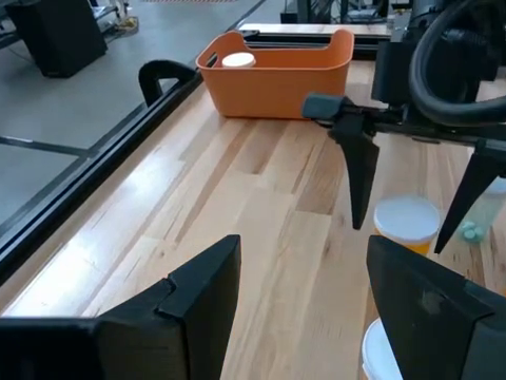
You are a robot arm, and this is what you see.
### Work out how much the end effector should move sideways and vertically to point at the round white cap at [238, 59]. Give it in centimeters.
Correction is 6.8 cm to the left and 6.8 cm up.

### What is the forward (approach-axis) distance from the jaw tips to the round white cap at [238, 59]? Give it in centimeters.
Around 40.6 cm forward.

